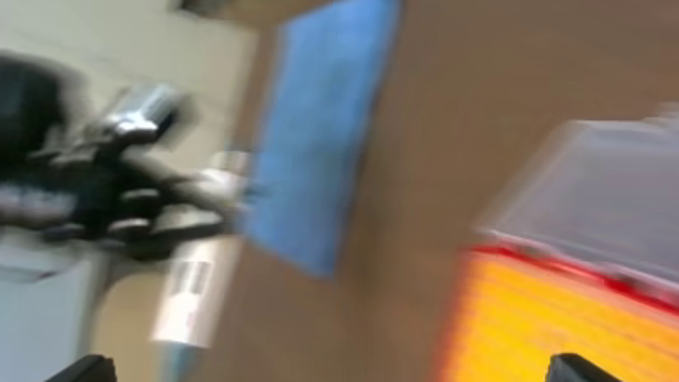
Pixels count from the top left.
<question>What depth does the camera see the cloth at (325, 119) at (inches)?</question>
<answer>25.2 inches</answer>
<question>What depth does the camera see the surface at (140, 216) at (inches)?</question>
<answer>15.4 inches</answer>
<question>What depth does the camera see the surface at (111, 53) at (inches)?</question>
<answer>65.3 inches</answer>
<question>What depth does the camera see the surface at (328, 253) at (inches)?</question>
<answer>22.0 inches</answer>
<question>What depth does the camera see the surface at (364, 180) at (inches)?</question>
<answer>21.0 inches</answer>
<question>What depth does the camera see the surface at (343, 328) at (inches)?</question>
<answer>19.7 inches</answer>
